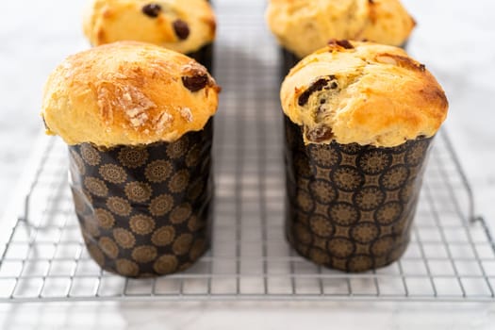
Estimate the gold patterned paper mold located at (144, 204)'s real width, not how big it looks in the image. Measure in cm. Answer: 7.5
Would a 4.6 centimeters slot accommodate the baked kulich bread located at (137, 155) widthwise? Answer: No
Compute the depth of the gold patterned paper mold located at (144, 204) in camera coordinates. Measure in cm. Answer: 51.3
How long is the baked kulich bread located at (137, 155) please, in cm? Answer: 12.5
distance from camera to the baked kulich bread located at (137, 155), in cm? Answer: 49.2
